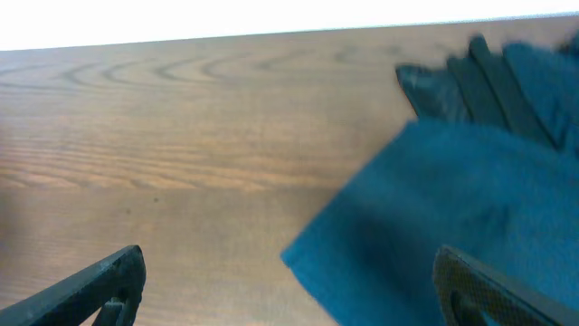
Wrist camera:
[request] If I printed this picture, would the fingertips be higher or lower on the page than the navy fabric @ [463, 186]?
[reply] lower
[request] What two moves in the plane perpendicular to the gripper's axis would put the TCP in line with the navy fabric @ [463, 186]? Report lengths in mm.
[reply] right: 196 and down: 89
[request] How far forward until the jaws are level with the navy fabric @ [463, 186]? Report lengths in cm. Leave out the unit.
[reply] 21
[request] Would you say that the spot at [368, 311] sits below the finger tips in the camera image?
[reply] yes
